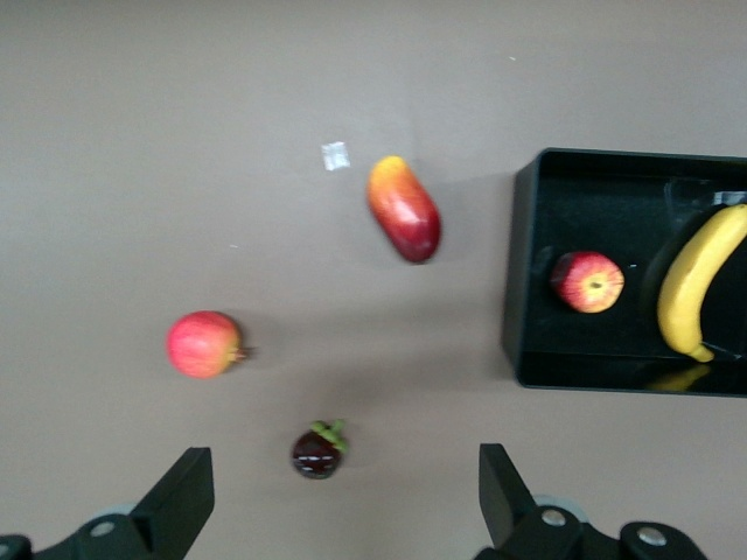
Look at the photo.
> If the oblong red-yellow fruit near (405, 212) were nudged slightly to the right from the camera's view, would the oblong red-yellow fruit near (405, 212) and the banana near (712, 245) end up closer together or further apart?
Closer together
> If I'm looking into the lens and want the banana near (712, 245) moved next to the apple near (587, 280), do I move it to my left or right?
Right
> If I put my fingers on the right side of the oblong red-yellow fruit near (405, 212), from the camera's view, are they between the oblong red-yellow fruit near (405, 212) and the apple near (587, 280)?
Yes
> If you cut the photo in half but wanted to keep the part of the box near (632, 207), which half would you throw away, right or left?
Left
